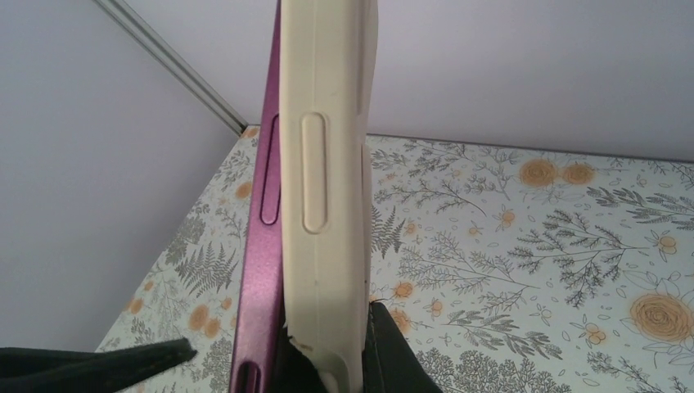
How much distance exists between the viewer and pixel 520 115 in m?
0.402

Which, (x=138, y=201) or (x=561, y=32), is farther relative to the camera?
(x=138, y=201)

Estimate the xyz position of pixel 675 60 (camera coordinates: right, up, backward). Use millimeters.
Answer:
(257, 109, -274)

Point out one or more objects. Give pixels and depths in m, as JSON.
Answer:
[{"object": "purple phone", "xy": [255, 278], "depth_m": 0.057}, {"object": "metal corner post", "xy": [171, 70], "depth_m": 0.687}]

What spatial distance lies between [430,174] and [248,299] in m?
0.449

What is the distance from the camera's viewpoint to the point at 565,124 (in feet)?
1.254

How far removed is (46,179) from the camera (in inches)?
22.77

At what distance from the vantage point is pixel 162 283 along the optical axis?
639 millimetres

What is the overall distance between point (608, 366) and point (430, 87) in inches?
13.06

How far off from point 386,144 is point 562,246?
28.6cm

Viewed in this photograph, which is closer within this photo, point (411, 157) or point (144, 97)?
point (411, 157)

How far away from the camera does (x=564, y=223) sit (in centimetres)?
36.9

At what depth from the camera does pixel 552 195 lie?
0.391 m

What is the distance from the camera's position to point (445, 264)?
0.408m

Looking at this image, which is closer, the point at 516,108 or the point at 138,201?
the point at 516,108

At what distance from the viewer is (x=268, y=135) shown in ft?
0.186

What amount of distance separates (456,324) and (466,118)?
252 mm

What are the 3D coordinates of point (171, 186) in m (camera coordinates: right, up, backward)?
(-0.375, 0.028, -0.741)
